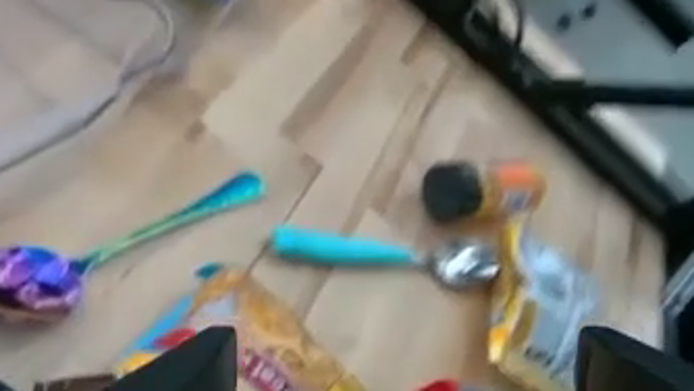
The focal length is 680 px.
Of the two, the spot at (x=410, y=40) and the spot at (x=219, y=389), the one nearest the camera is the spot at (x=219, y=389).
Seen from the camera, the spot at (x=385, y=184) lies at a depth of 52.6 cm.
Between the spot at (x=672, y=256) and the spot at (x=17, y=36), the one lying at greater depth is the spot at (x=672, y=256).
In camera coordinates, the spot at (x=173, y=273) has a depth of 37.8 cm.
